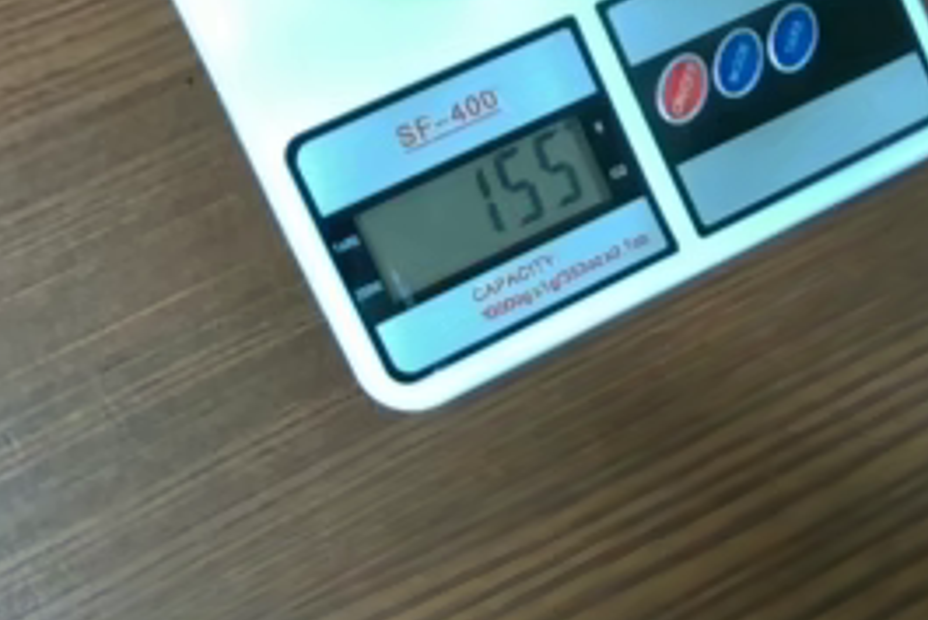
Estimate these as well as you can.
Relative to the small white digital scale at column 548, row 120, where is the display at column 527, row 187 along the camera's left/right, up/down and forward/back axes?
left: 0.4 cm, then down: 1.4 cm, then back: 0.0 cm

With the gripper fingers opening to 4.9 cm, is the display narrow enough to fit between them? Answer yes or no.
yes

